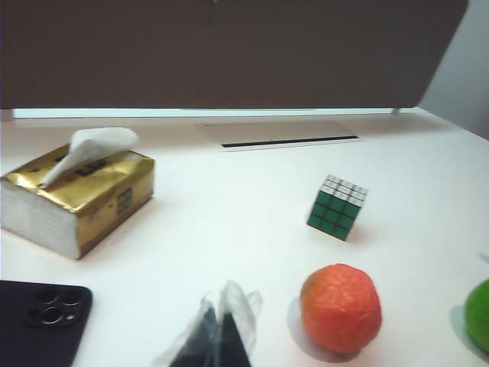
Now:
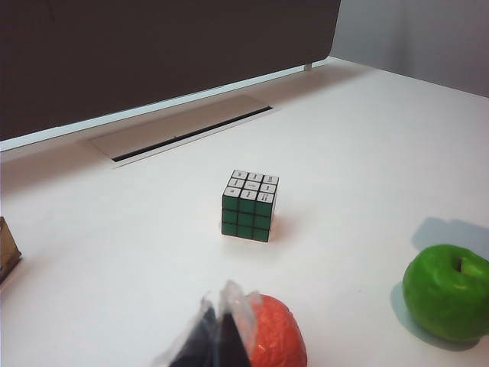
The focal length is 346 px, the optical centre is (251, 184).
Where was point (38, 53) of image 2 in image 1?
[190, 47]
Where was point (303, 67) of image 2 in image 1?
[391, 110]
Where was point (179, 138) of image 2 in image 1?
[277, 142]
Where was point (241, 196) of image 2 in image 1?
[334, 194]
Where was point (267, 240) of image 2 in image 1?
[344, 239]
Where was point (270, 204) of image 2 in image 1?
[358, 208]
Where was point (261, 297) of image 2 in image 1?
[352, 267]
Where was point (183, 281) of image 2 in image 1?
[274, 249]
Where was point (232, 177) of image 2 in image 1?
[327, 179]
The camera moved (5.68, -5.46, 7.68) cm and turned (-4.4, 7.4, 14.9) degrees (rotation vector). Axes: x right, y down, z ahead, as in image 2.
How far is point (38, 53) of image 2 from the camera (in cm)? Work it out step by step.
Match in image 1: (190, 47)
Lens distortion: small
Without the rotation = (190, 47) rotated by (4.4, -7.4, -14.9) degrees = (100, 37)
Shift in x = 100 - 38 = 62 px
Pixels from centre = 100 - 251 = -151 px
Depth = (focal length * move right - pixels from centre * move ahead) / shift = (346 * 5.68 - (-151) * 7.68) / 62 = (1965.28 - (-1159.68)) / 62 = 3124.96 / 62 = 50.4 cm
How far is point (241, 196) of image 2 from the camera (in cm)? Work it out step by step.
Match in image 1: (334, 194)
Lens distortion: small
Without the rotation = (334, 194) rotated by (4.4, -7.4, -14.9) degrees = (285, 152)
Shift in x = 285 - 241 = 44 px
Pixels from centre = 285 - 251 = 34 px
Depth = (focal length * move right - pixels from centre * move ahead) / shift = (346 * 5.68 - 34 * 7.68) / 44 = (1965.28 - 261.12) / 44 = 1704.16 / 44 = 38.7 cm
